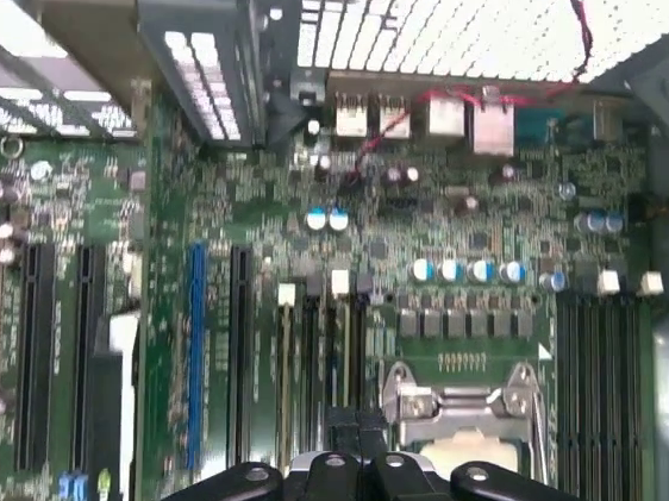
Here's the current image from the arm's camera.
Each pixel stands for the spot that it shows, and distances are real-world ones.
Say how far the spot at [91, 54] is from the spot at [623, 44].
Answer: 15.7 centimeters
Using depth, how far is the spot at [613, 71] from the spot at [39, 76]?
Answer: 18.9 centimeters
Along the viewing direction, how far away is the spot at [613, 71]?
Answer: 16.9 centimeters
